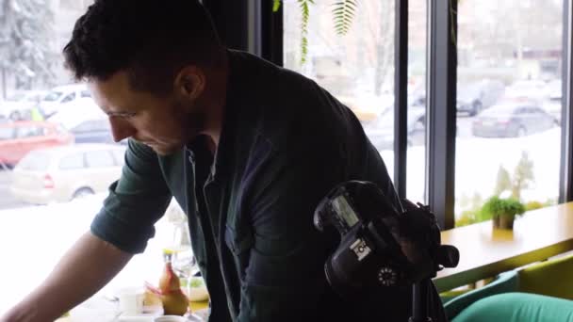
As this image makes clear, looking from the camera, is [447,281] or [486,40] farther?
[486,40]

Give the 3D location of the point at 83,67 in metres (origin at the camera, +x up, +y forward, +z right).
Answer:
(0.16, 1.24, -0.34)

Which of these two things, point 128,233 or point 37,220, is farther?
point 37,220

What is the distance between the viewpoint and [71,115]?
2.24 metres

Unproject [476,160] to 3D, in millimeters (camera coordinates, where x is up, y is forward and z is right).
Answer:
(2, 3838, 983)

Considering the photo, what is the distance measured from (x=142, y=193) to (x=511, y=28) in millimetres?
2929

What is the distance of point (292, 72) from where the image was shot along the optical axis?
4.55 feet

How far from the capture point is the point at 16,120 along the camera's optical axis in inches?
83.2

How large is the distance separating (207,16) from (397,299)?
24.0 inches

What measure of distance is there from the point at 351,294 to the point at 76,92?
5.09 ft

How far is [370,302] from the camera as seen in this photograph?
1293mm

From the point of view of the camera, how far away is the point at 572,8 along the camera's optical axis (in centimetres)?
449

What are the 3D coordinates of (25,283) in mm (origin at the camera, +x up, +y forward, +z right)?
(-372, 2242, -788)

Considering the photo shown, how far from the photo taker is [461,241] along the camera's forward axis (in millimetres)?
3316

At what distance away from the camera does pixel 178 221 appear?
2.44 m

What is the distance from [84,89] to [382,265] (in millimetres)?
1606

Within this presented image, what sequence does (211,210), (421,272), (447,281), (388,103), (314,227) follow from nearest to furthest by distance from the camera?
1. (421,272)
2. (314,227)
3. (211,210)
4. (447,281)
5. (388,103)

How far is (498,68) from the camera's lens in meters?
3.96

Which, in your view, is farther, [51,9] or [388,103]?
[388,103]

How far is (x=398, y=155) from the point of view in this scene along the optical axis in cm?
338

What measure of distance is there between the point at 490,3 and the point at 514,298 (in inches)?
84.5

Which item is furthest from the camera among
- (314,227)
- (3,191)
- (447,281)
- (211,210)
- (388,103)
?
(388,103)

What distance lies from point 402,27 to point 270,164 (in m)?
2.20
